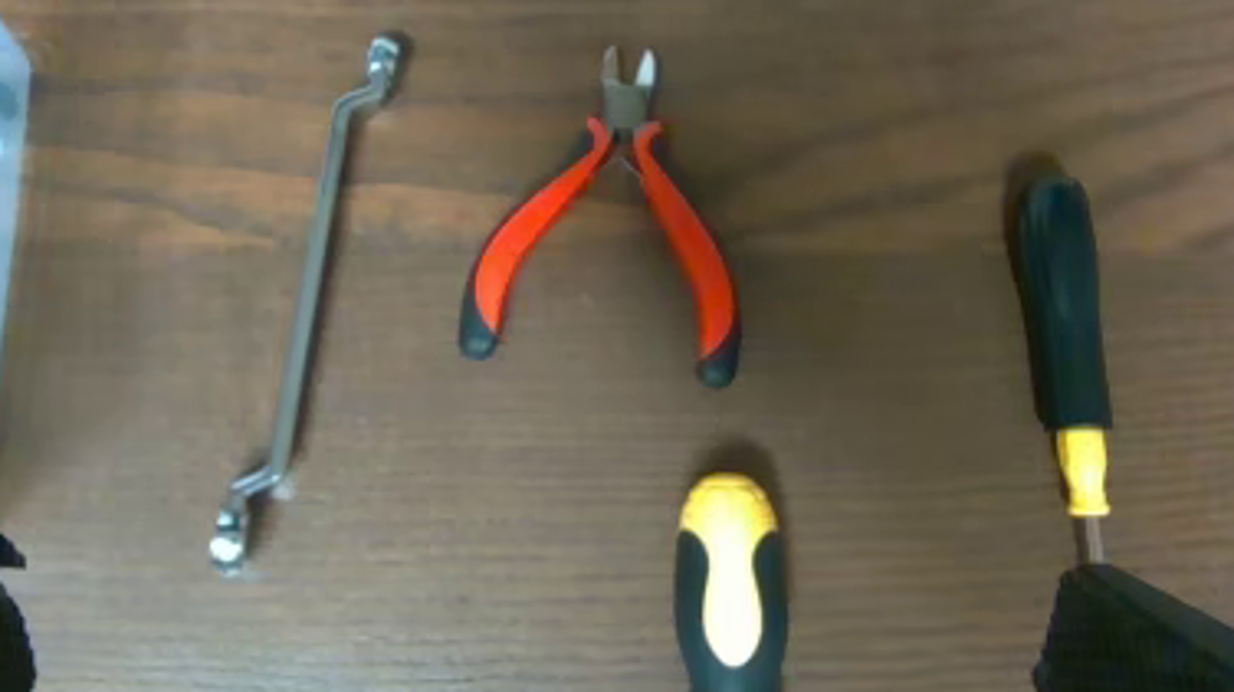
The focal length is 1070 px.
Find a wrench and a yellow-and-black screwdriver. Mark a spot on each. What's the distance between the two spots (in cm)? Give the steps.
Wrench: at (260, 480), depth ≈ 29.9 cm
Yellow-and-black screwdriver: at (726, 559), depth ≈ 27.4 cm
Gap across the image ≈ 12.7 cm
Depth gap = 29.9 - 27.4 = 2.5 cm
Straight-line distance = sqrt(gap across the image^2 + depth gap^2) = sqrt(12.7^2 + 2.5^2) = 12.9 cm
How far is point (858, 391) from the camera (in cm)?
31.4
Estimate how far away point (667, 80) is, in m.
0.341
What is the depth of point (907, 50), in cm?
34.4
